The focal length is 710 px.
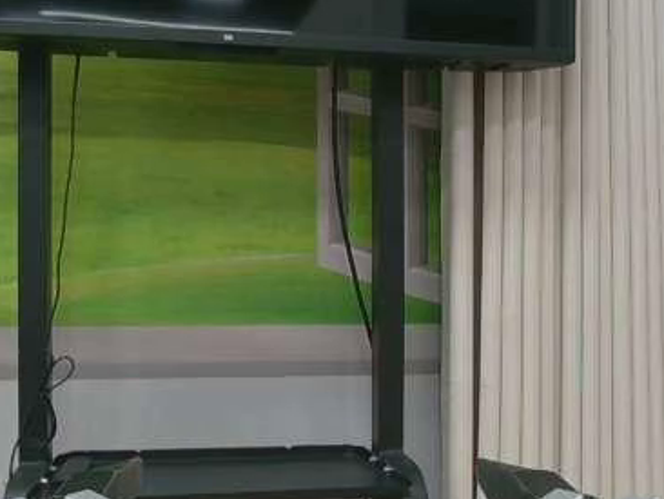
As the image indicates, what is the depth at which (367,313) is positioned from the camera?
118.2 cm

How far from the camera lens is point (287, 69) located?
3.897 ft

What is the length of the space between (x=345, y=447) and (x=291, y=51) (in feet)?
1.974

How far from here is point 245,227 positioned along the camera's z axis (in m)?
1.157

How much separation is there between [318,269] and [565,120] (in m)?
0.441

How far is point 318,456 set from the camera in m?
1.048

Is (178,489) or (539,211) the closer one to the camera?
(178,489)

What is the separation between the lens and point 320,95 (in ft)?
3.919

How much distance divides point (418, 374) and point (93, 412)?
53.7cm

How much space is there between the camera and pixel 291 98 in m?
1.185

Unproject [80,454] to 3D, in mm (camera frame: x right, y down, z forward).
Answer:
(-387, 316, 1043)

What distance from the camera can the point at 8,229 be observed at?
3.568ft

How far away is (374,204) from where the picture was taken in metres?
1.098

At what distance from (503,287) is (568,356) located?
147 millimetres

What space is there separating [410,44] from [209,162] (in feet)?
1.223

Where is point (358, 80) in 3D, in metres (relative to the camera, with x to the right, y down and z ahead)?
(0.041, -0.277, 1.207)

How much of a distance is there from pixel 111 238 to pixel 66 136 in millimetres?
175

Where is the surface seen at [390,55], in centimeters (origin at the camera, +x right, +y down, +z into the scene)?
(7.6, -25.7, 97.9)

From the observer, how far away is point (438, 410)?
118.9cm

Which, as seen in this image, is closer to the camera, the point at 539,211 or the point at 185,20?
the point at 185,20

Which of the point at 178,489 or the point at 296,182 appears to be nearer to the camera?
the point at 178,489
